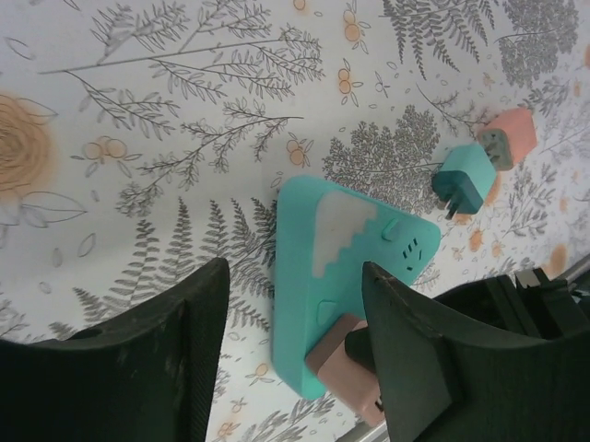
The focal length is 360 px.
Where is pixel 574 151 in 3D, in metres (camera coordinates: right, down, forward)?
(0.336, -0.084, 0.424)

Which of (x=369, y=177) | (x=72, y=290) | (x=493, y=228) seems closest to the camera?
(x=72, y=290)

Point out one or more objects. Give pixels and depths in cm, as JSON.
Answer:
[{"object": "loose teal plug", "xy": [464, 180], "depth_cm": 28.0}, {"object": "teal power strip", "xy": [309, 304], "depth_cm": 19.6}, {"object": "loose pink plug", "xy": [513, 137], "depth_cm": 30.7}]

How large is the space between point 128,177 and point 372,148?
0.547 feet

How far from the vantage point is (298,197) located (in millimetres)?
185

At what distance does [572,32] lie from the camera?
0.39m

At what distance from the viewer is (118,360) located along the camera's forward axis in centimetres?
6.0

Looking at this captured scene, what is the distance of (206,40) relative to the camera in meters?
0.20

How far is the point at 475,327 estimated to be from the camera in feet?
0.26

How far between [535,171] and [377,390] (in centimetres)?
33.1

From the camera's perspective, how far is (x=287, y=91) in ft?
0.73

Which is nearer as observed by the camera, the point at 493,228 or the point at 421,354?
the point at 421,354

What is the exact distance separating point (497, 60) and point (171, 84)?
29.8 cm

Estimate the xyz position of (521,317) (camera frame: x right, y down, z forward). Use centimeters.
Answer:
(9.2, 3.8, 14.4)

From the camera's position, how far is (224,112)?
0.674ft

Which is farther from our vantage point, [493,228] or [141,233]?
[493,228]

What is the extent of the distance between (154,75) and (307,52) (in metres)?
0.10

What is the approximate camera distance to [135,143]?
0.602ft
